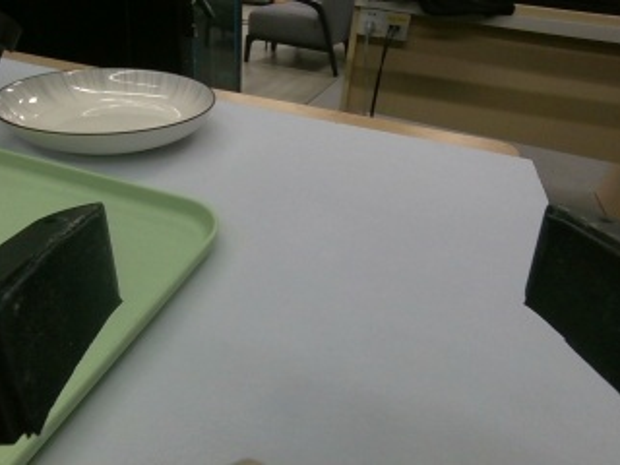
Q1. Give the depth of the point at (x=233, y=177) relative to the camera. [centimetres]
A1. 33.3

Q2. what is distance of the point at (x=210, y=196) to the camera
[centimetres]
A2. 30.4

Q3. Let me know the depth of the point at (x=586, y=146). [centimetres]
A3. 145.1

